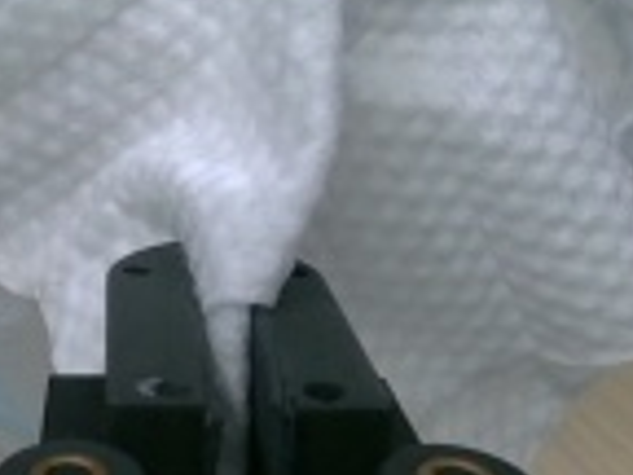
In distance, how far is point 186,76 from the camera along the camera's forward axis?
0.113m

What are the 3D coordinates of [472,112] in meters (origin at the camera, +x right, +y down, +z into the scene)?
(0.017, -0.015, 0.118)

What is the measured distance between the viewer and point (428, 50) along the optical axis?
119mm

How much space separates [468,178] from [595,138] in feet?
0.052

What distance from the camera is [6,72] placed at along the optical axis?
0.361 feet

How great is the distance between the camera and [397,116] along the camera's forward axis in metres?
0.117

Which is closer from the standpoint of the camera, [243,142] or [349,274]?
[243,142]

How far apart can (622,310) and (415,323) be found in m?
0.027

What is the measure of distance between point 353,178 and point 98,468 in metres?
0.062

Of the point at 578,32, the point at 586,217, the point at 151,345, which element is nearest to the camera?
the point at 151,345

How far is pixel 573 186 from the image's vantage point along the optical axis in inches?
4.93

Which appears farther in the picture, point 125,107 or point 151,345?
point 125,107

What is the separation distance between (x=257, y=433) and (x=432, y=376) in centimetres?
7.0

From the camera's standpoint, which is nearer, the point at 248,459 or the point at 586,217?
the point at 248,459

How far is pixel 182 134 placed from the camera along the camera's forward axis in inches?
4.49

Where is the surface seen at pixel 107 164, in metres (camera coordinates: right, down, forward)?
(-0.027, -0.009, 0.121)

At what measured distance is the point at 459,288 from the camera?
0.457 feet

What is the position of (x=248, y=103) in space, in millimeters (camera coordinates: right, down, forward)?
(-8, -15, 107)

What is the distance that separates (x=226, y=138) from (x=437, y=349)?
55 millimetres

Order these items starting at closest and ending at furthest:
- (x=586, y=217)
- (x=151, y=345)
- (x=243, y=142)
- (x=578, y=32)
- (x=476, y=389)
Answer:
(x=151, y=345), (x=243, y=142), (x=586, y=217), (x=476, y=389), (x=578, y=32)

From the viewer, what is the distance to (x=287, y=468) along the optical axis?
0.248 ft

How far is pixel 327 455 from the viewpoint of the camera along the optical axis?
0.248ft

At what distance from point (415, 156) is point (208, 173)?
2.7 centimetres
